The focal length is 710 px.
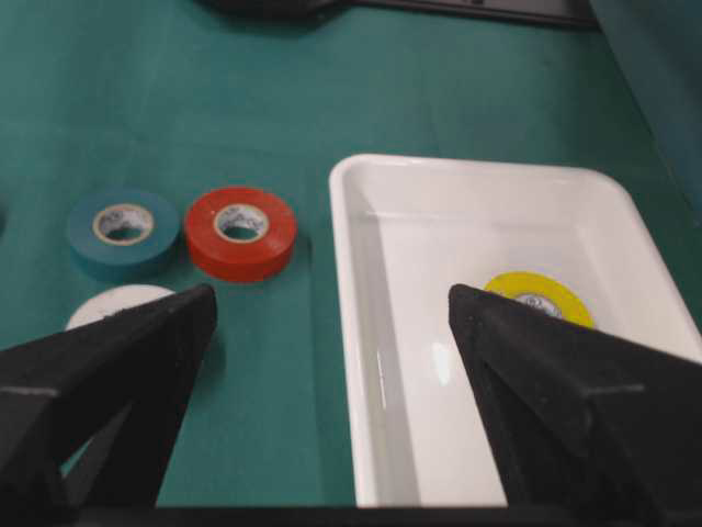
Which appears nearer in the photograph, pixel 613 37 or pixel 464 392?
pixel 464 392

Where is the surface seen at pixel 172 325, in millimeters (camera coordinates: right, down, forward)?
(-31, 9, 127)

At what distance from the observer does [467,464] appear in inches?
15.52

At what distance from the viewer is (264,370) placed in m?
0.415

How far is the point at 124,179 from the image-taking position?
1.642ft

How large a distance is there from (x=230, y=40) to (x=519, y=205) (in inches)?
11.94

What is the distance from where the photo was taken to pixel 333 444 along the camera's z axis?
1.280 ft

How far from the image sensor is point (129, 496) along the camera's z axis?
0.116 meters

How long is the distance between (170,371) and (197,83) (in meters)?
0.497

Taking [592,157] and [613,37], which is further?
[613,37]

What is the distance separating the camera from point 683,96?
59.6 centimetres

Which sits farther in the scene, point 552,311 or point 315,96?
point 315,96

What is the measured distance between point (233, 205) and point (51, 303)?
0.424 feet

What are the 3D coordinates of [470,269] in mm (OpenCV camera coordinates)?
(86, -3, 496)

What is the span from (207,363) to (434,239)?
0.622ft

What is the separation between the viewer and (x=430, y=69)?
662 millimetres

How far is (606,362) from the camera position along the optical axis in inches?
3.83

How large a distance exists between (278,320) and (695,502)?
14.65 inches

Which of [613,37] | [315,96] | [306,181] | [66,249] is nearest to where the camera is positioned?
[66,249]

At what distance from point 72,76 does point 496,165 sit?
340 mm

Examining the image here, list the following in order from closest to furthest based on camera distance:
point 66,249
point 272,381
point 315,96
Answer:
point 272,381 < point 66,249 < point 315,96

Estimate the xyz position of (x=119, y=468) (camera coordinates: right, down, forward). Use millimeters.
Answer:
(-38, 33, 119)

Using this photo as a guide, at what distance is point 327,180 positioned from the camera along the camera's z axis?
535mm
